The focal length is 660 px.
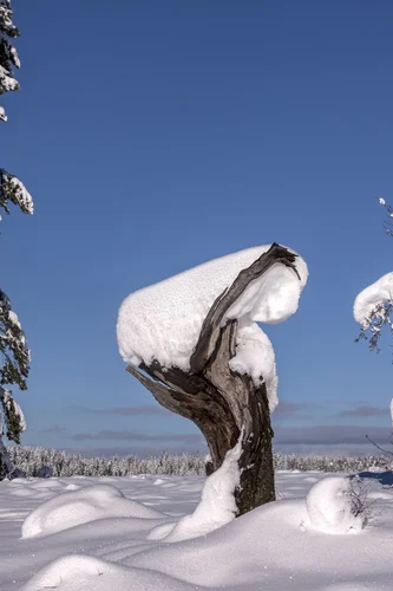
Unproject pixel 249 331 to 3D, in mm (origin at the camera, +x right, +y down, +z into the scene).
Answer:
(347, 236, 4271)

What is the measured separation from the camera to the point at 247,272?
388 centimetres

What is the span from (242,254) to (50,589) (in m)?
2.11

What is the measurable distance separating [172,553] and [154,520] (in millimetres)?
1537

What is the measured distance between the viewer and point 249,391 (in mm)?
4170

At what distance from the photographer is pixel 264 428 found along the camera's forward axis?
431 cm

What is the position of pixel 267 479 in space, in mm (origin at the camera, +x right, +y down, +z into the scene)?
(470, 1218, 4311)

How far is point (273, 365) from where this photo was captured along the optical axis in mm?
4268

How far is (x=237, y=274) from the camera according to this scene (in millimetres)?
3851

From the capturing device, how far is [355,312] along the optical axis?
8.96 metres

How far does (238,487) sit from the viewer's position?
415 cm

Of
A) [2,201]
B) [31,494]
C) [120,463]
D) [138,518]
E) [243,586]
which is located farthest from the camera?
[120,463]

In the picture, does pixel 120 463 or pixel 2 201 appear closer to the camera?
pixel 2 201

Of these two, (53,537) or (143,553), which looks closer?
(143,553)

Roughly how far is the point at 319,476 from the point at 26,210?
7799mm

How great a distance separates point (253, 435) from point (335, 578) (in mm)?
1475

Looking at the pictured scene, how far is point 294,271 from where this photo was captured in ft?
13.6

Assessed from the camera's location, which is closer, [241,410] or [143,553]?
[143,553]

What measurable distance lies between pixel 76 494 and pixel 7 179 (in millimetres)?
9677

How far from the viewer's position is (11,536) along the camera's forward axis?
4954 millimetres

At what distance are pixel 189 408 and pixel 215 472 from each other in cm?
45

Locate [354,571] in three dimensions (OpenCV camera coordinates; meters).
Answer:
(0.70, 1.22, 2.87)

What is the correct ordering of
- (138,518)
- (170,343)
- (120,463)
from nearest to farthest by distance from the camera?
(170,343), (138,518), (120,463)
